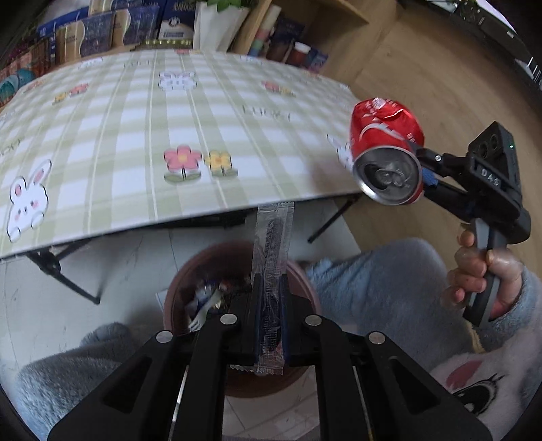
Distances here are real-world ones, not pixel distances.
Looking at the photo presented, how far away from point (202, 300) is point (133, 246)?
0.373m

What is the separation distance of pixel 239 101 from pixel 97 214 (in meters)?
0.277

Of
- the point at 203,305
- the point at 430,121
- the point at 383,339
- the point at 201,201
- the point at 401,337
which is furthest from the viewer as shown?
the point at 430,121

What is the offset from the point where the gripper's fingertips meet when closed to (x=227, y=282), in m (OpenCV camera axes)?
(-0.084, 0.077, 0.269)

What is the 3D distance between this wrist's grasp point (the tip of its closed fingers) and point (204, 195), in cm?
10.6

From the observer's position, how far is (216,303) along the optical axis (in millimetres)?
365

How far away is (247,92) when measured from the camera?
334mm

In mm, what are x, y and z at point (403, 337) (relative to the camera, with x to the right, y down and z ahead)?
(198, 164, 228)

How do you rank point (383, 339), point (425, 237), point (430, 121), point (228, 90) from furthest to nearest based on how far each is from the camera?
point (425, 237)
point (430, 121)
point (228, 90)
point (383, 339)

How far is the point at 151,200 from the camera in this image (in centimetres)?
16.4

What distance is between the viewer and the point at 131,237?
58.8 centimetres

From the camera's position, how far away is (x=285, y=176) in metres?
0.244

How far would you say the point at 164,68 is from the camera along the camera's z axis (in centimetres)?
29.8

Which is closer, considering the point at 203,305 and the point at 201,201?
the point at 201,201

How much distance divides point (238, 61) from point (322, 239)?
741 millimetres

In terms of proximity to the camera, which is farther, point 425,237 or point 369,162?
point 425,237

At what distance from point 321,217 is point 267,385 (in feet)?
2.581

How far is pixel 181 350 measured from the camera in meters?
0.062

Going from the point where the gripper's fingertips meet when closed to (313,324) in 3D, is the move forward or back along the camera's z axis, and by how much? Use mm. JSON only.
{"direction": "back", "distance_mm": 58}

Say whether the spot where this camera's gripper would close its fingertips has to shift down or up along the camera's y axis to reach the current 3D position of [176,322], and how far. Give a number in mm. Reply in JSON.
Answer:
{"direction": "down", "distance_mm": 112}

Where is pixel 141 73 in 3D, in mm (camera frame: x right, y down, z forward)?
(-251, -298, 266)

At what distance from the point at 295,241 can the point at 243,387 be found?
2.057ft

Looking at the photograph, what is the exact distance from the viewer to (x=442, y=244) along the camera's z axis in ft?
1.921

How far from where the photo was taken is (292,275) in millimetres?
372

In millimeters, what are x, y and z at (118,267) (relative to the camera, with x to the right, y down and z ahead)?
(-475, 132, 522)

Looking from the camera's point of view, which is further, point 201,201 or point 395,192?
point 201,201

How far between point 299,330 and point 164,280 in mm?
611
